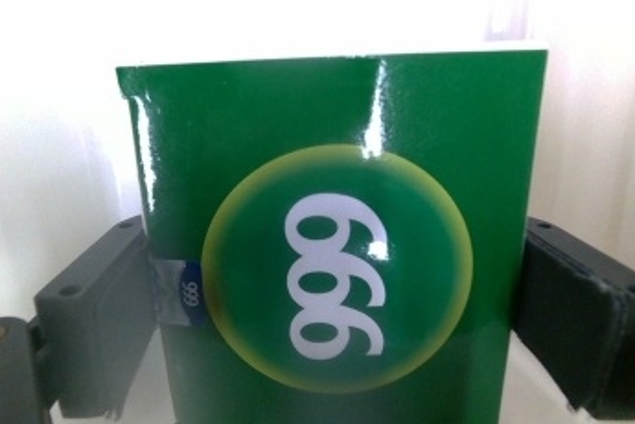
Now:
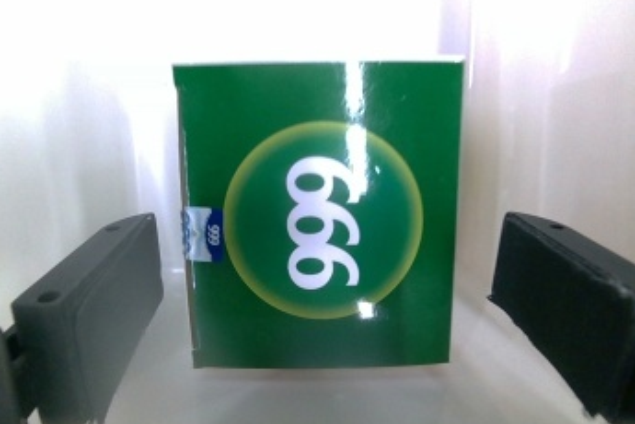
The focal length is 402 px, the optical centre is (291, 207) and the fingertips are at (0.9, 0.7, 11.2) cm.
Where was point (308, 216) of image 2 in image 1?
[316, 271]
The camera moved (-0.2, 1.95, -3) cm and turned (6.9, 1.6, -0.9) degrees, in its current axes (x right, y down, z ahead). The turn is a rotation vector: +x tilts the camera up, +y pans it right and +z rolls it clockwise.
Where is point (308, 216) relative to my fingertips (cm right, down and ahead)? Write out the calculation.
Match in image 1: (316, 271)
Lens distortion: small
Without the rotation = (316, 271) rotated by (-6.9, -1.6, 0.9) degrees = (304, 322)
Disparity in y = 322 - 216 = 106 px
Pixels from centre = 322 - 207 = 115 px
Depth = (focal length * move down - pixels from centre * move ahead) / disparity = (402 * 1.95 - 115 * (-3)) / 106 = (783.9 - (-345)) / 106 = 1128.9 / 106 = 10.7 cm
Right of the camera = (x - centre x) * depth / focal length = (308 - 291) * 10.7 / 402 = 0.5 cm
Down from the camera = (y - centre y) * depth / focal length = (216 - 207) * 10.7 / 402 = 0.2 cm
Offset = (right, down, depth) - fingertips = (0.5, 0.2, 10.7) - (0.9, 0.7, 11.2) = (-0.4, -0.5, -0.5) cm
Between the fingers? yes
